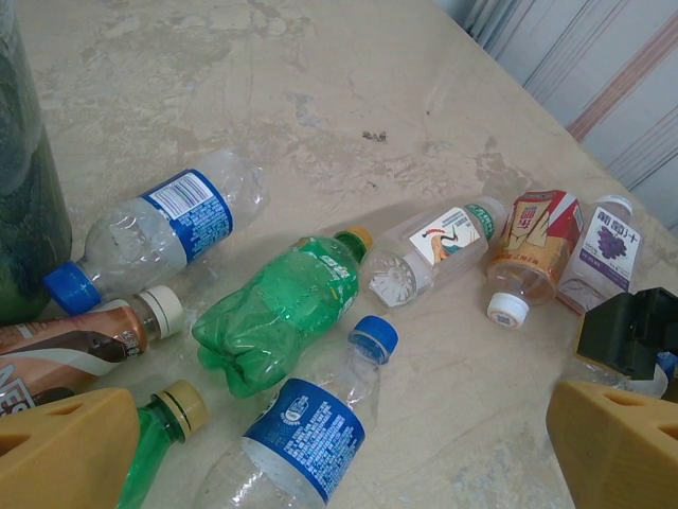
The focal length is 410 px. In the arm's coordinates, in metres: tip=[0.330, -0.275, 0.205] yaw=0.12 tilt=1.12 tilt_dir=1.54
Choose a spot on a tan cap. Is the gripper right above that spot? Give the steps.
Tan cap: at (184, 402)
Going straight down, the gripper lands at: (254, 482)
Gap right in the picture ~ -0.040 m
Gap up in the picture ~ 0.040 m
Picture right, in the arm's axes = (cos(yaw), sin(yaw)) = (cos(0.12), sin(0.12)) = (0.993, 0.120)
Picture up, in the arm's axes = (-sin(yaw), cos(yaw)) = (-0.120, 0.993)
Move = gap right * picture right + gap up * picture up = -0.040 * (0.993, 0.120) + 0.040 * (-0.120, 0.993) = (-0.045, 0.035) m
Goal = tip + move = (0.330, -0.275) + (-0.045, 0.035) = (0.285, -0.240) m
Distance to move = sqrt((-0.045)**2 + 0.035**2) = 0.057 m
Lined up (within 0.02 m)? 0.057 >= 0.02, so no
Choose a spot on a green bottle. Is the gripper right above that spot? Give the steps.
Green bottle: at (255, 333)
Going straight down, the gripper lands at: (254, 482)
Gap right in the picture ~ -0.009 m
Gap up in the picture ~ 0.074 m
Picture right, in the arm's axes = (cos(yaw), sin(yaw)) = (cos(0.12), sin(0.12)) = (0.993, 0.120)
Picture up, in the arm's axes = (-sin(yaw), cos(yaw)) = (-0.120, 0.993)
Move = gap right * picture right + gap up * picture up = -0.009 * (0.993, 0.120) + 0.074 * (-0.120, 0.993) = (-0.018, 0.072) m
Goal = tip + move = (0.330, -0.275) + (-0.018, 0.072) = (0.312, -0.203) m
Distance to move = sqrt((-0.018)**2 + 0.072**2) = 0.074 m
Lined up (within 0.02 m)? 0.074 >= 0.02, so no
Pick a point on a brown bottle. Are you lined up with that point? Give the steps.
Brown bottle: at (53, 360)
Going straight down, the gripper lands at: (254, 482)
Gap right in the picture ~ -0.106 m
Gap up in the picture ~ 0.049 m
Picture right, in the arm's axes = (cos(yaw), sin(yaw)) = (cos(0.12), sin(0.12)) = (0.993, 0.120)
Picture up, in the arm's axes = (-sin(yaw), cos(yaw)) = (-0.120, 0.993)
Move = gap right * picture right + gap up * picture up = -0.106 * (0.993, 0.120) + 0.049 * (-0.120, 0.993) = (-0.111, 0.036) m
Goal = tip + move = (0.330, -0.275) + (-0.111, 0.036) = (0.219, -0.239) m
Distance to move = sqrt((-0.111)**2 + 0.036**2) = 0.117 m
Lined up (within 0.02 m)? 0.117 >= 0.02, so no
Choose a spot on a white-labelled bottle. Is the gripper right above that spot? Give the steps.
White-labelled bottle: at (154, 233)
Going straight down, the gripper lands at: (254, 482)
Gap right in the picture ~ -0.078 m
Gap up in the picture ~ 0.130 m
Picture right, in the arm's axes = (cos(yaw), sin(yaw)) = (cos(0.12), sin(0.12)) = (0.993, 0.120)
Picture up, in the arm's axes = (-sin(yaw), cos(yaw)) = (-0.120, 0.993)
Move = gap right * picture right + gap up * picture up = -0.078 * (0.993, 0.120) + 0.130 * (-0.120, 0.993) = (-0.093, 0.120) m
Goal = tip + move = (0.330, -0.275) + (-0.093, 0.120) = (0.237, -0.155) m
Distance to move = sqrt((-0.093)**2 + 0.120**2) = 0.152 m
Lined up (within 0.02 m)? 0.152 >= 0.02, so no
